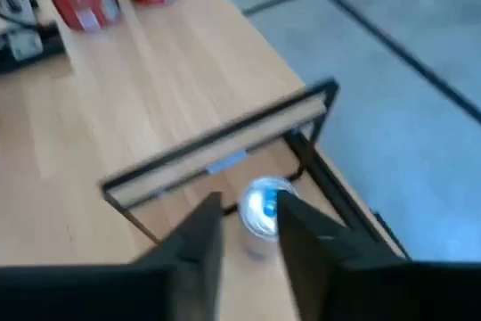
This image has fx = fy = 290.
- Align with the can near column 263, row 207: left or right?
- right
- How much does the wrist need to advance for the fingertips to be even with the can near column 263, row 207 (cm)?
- 11.3 cm
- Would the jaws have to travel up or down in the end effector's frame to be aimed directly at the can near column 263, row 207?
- down
